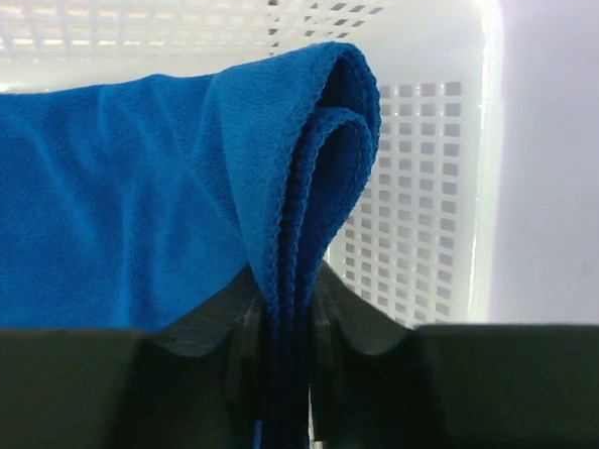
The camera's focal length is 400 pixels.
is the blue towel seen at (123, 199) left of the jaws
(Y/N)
Y.

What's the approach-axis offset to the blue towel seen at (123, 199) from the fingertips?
41 mm.

